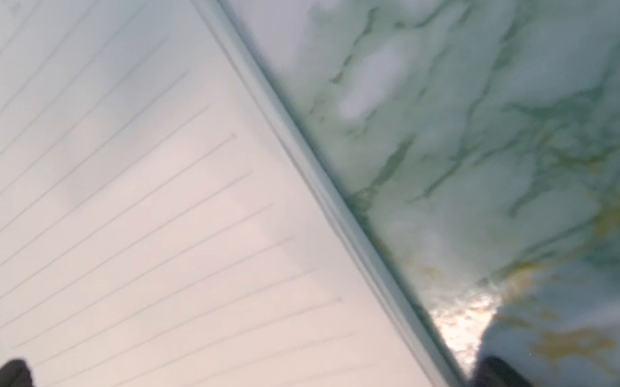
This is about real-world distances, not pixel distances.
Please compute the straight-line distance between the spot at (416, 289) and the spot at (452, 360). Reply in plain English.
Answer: I'd say 1.7 cm.
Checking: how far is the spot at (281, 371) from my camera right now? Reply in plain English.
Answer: About 12.6 cm from the camera.
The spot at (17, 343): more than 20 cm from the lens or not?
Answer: nope
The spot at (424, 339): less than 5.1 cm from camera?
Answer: nope
